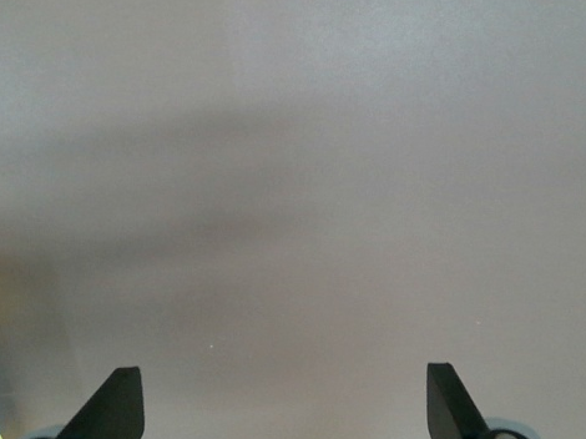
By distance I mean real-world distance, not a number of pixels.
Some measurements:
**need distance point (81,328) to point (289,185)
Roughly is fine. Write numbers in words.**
Twenty-nine centimetres

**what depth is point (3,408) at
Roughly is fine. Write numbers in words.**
Sixty centimetres

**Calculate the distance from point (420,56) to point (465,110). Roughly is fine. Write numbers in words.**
Seven centimetres

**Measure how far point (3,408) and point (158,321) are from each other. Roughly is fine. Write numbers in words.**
Twenty-three centimetres

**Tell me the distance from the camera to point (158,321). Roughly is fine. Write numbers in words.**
Fifty-six centimetres

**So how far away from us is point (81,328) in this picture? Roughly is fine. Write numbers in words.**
Fifty-six centimetres

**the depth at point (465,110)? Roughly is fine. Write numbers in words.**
Forty-eight centimetres

